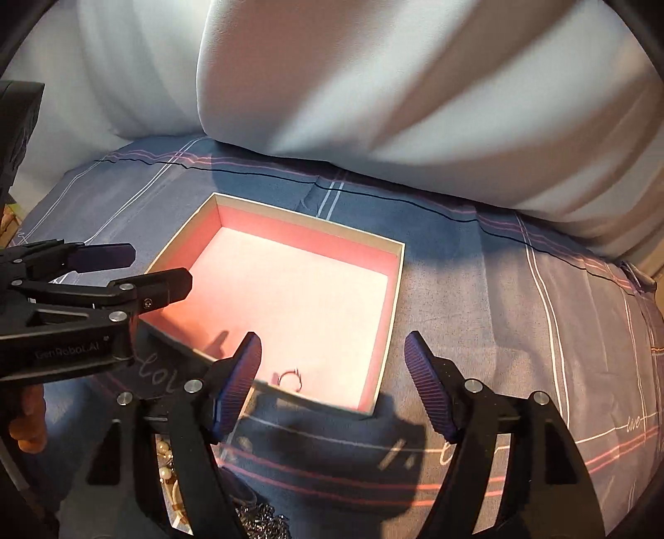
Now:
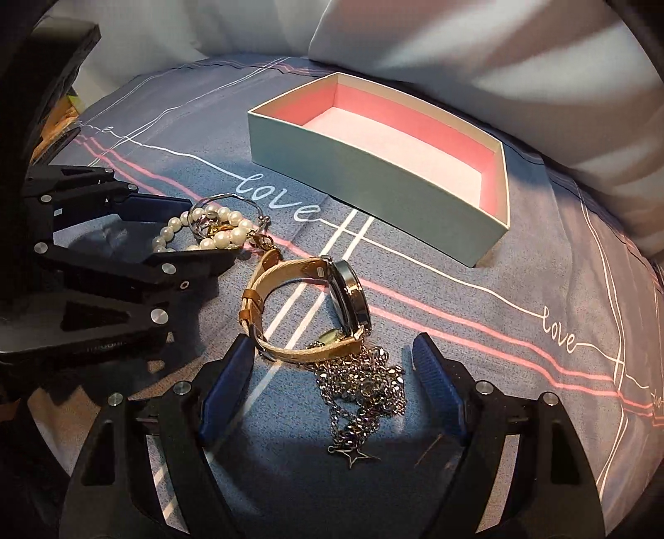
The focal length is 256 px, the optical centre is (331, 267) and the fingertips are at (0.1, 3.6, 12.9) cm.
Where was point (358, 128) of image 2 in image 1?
[245, 258]
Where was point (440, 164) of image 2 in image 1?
[334, 285]
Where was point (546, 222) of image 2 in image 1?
[468, 320]
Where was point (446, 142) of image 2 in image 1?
[341, 252]
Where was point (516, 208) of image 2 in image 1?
[427, 315]
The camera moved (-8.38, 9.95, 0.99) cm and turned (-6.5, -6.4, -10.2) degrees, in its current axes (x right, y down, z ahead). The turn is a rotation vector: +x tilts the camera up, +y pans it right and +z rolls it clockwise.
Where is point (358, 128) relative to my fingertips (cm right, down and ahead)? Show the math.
Match in image 1: (245, 258)
Lens distortion: too large to triangulate
Depth by eye ≈ 24.5 cm
Right of the camera ≈ 2.9 cm
Down from the camera ≈ -15.1 cm
From the fingertips = (right, down, depth) - fingertips = (2.9, -15.1, 24.5) - (0.1, 3.6, 12.9) = (2.8, -18.7, 11.6) cm
Is that point where the fingertips would close? no
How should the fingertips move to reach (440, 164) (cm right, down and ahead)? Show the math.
Match in image 1: (334, 285)
Lens distortion: too large to triangulate
Depth by eye ≈ 23.1 cm
Right of the camera ≈ 11.3 cm
Down from the camera ≈ -10.7 cm
From the fingertips = (right, down, depth) - fingertips = (11.3, -10.7, 23.1) - (0.1, 3.6, 12.9) = (11.2, -14.3, 10.2) cm
Is that point where the fingertips would close? no
